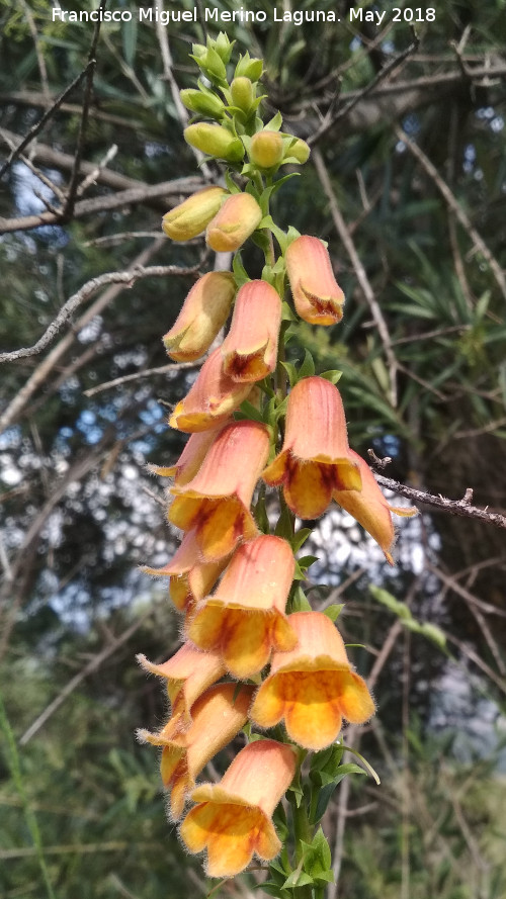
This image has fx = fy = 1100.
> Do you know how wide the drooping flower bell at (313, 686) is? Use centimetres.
Roughly 2.8cm.
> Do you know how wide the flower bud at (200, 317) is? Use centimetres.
Roughly 1.0cm.
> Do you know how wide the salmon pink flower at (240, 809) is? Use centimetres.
Roughly 2.0cm.
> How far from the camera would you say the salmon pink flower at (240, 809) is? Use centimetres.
The salmon pink flower at (240, 809) sits about 23.2cm away.
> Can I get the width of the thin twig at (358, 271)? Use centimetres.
0.3cm, roughly.
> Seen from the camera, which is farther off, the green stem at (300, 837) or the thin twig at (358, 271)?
The thin twig.
